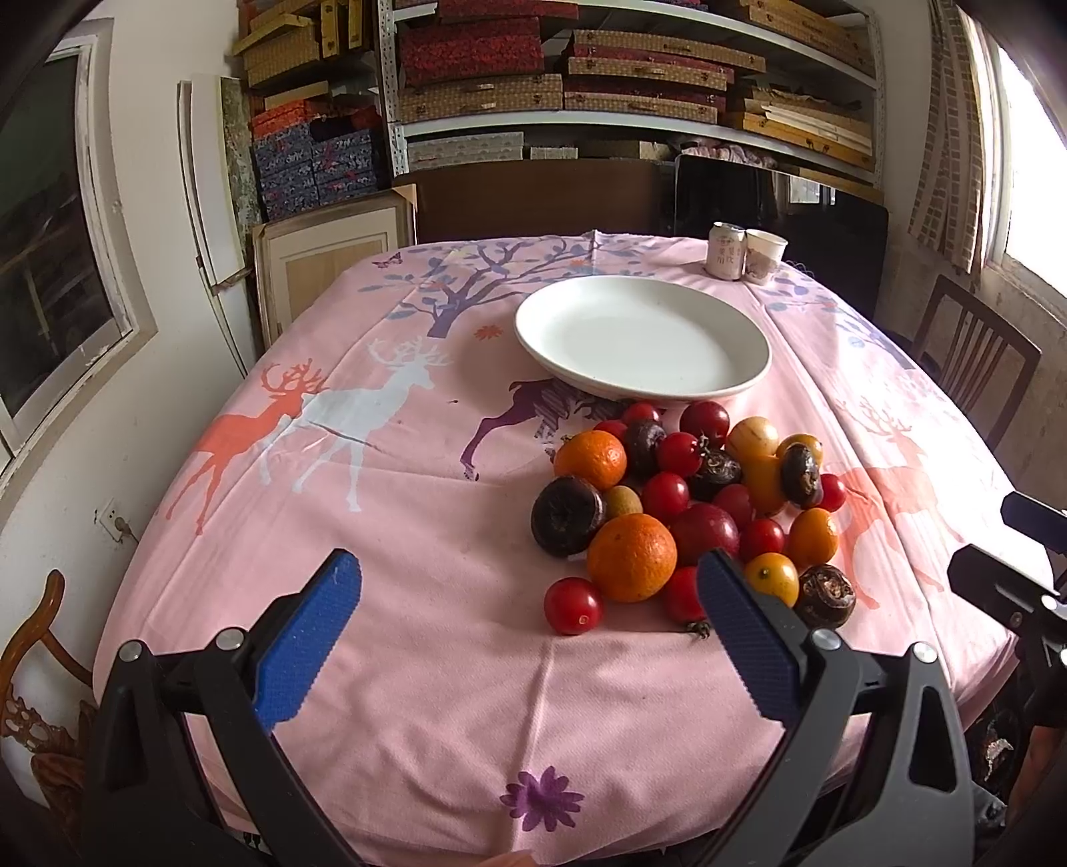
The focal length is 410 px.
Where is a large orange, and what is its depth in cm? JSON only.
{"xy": [631, 558], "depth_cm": 18.6}
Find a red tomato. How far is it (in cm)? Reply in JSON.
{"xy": [572, 600], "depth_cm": 18.4}
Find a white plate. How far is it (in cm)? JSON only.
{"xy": [609, 335], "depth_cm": 41.7}
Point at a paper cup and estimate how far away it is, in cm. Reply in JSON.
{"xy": [765, 254], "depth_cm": 53.4}
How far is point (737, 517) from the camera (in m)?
0.22
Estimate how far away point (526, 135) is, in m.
1.14
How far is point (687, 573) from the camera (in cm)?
19.0
